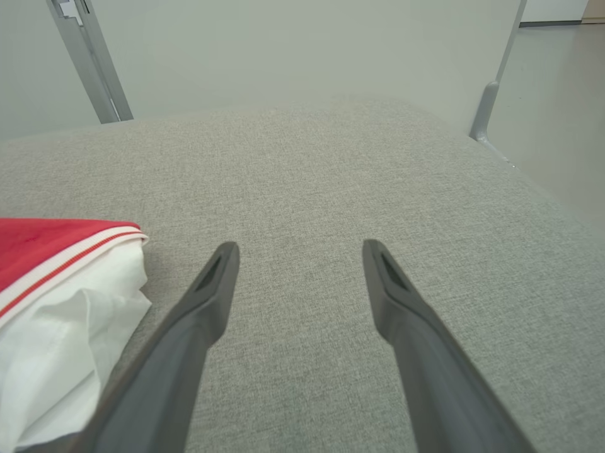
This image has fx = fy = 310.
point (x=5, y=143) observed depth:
36.7 cm
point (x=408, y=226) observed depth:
23.5 cm
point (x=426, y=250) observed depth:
22.0 cm
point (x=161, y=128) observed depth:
37.0 cm
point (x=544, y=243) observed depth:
23.1 cm
